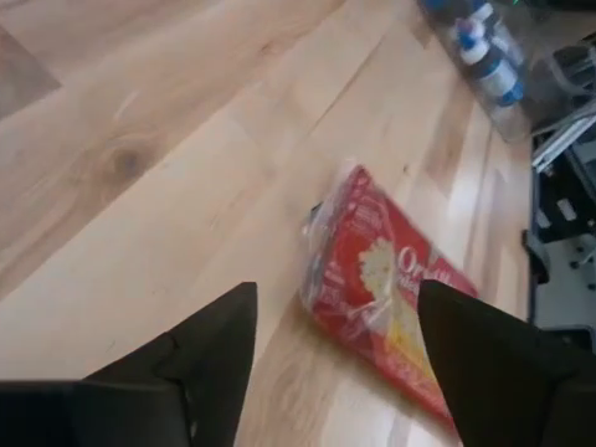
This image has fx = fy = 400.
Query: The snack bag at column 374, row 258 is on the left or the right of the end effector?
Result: Looks like right.
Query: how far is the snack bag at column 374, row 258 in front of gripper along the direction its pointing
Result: The snack bag at column 374, row 258: 11 cm.
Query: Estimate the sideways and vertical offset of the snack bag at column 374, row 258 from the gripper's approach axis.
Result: Move 3 cm to the right and 4 cm down.
